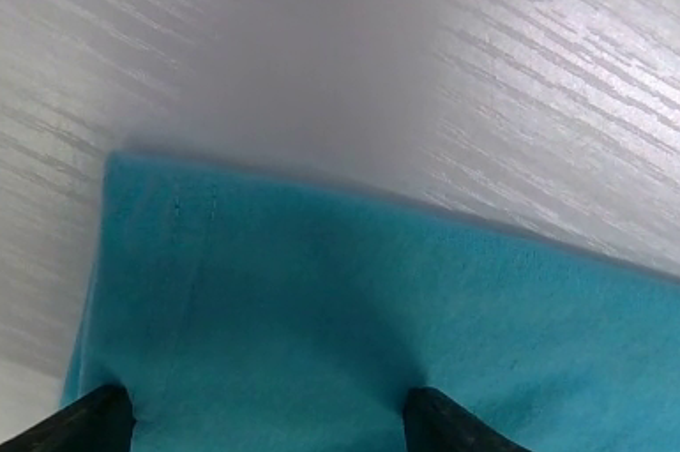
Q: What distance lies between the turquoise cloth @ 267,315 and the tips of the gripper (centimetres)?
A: About 2.1 cm.
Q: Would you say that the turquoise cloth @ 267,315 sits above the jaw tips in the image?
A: Yes.
